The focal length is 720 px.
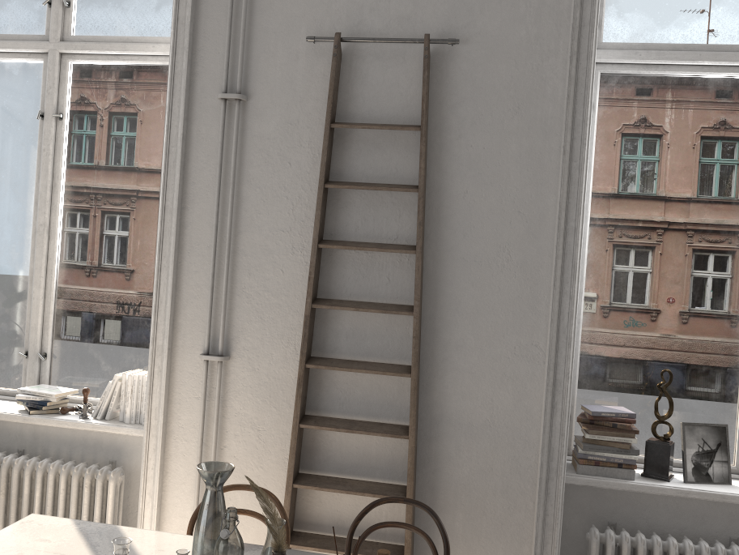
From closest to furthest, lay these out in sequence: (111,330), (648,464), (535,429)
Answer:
(535,429) → (648,464) → (111,330)

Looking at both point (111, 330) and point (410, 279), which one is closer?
point (410, 279)

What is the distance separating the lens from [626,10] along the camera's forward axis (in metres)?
3.43

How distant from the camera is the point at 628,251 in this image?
3.43 metres

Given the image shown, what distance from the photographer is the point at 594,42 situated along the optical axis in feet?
9.68

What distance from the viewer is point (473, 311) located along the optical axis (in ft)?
9.97

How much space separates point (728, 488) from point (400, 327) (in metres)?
1.59

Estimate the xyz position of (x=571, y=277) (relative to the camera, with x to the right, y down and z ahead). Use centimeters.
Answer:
(83, 0, 297)

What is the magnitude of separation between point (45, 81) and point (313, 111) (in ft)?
5.64

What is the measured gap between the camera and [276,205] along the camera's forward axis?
3174 millimetres

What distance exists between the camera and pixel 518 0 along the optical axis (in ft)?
9.87

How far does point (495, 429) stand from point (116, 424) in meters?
1.85

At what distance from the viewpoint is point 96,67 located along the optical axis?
386 centimetres

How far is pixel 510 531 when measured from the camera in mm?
3018

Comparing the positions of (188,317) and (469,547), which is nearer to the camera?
(469,547)

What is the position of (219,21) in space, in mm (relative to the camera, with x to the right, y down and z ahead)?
(-674, -1150, 3215)

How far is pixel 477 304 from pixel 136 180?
198 centimetres

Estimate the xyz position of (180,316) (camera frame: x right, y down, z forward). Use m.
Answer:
(-0.85, 0.18, 3.25)

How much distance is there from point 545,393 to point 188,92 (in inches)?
80.3

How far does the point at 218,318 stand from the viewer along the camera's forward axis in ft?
10.6

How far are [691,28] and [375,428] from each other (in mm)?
2366

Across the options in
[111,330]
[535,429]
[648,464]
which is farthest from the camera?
[111,330]

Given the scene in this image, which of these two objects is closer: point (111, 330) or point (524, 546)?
point (524, 546)
